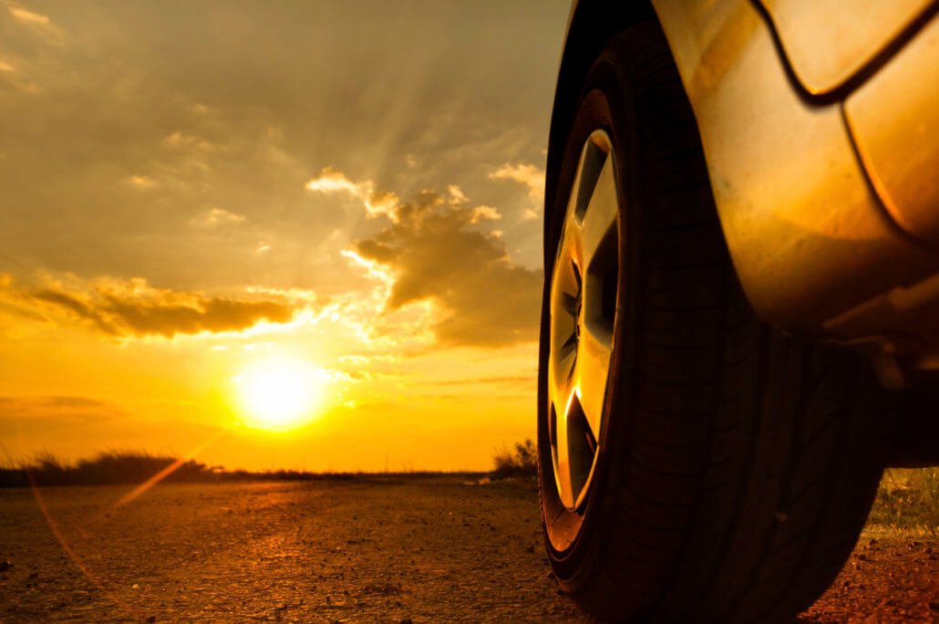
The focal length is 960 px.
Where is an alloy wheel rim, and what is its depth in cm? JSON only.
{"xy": [584, 321], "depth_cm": 99.5}
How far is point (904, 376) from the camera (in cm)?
64.6
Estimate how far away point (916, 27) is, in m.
0.558
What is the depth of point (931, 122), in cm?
55.9
